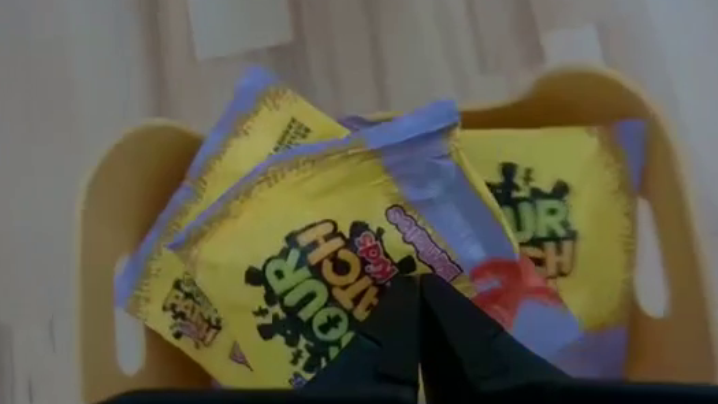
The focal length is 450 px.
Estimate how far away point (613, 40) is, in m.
0.174
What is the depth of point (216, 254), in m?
0.112
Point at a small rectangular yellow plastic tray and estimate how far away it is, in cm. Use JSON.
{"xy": [580, 96], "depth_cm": 11.7}
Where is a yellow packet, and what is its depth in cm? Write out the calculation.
Location: (361, 208)
Edge pixels: (219, 306), (469, 175)
Size in the image = √((469 − 219)² + (306 − 175)²) = 282 px
Real size ≈ 7.0 cm
Distance from the camera = focal length × real size ÷ size in the image = 450 × 7.0 ÷ 282 = 11.2 cm
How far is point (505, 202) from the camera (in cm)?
11.7
